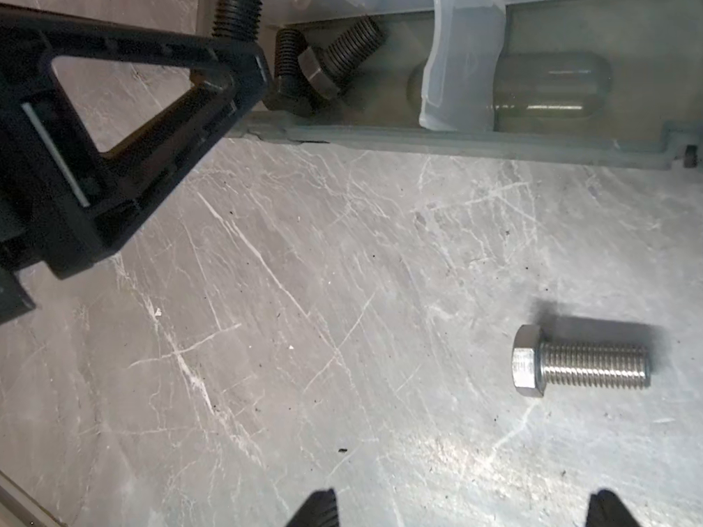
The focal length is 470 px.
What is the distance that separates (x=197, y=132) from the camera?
0.180 m

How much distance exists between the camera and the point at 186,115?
0.600 ft

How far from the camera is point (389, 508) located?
0.245m

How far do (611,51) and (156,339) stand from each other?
1.136 ft

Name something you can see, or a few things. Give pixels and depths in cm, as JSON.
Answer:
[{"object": "marble tabletop", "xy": [314, 275], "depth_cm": 27.6}, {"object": "silver bolt", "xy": [582, 362], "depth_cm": 16.0}]

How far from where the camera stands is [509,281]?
0.196 m

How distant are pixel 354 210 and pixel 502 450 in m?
0.134

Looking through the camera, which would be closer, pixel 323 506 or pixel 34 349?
pixel 323 506

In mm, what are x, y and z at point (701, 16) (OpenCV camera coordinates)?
(125, -83, 141)

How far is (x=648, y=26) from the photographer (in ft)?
0.504

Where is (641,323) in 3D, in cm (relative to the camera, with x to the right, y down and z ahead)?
(11.0, 2.2, 16.0)

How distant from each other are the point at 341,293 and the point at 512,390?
0.348ft

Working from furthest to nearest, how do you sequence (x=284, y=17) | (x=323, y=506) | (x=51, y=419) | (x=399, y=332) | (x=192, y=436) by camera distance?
(x=51, y=419) → (x=192, y=436) → (x=284, y=17) → (x=399, y=332) → (x=323, y=506)

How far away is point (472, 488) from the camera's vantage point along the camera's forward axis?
0.694 ft

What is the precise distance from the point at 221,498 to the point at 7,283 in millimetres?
240

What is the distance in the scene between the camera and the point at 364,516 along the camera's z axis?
25.6cm

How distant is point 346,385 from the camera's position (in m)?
0.262

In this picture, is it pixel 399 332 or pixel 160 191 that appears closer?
pixel 160 191
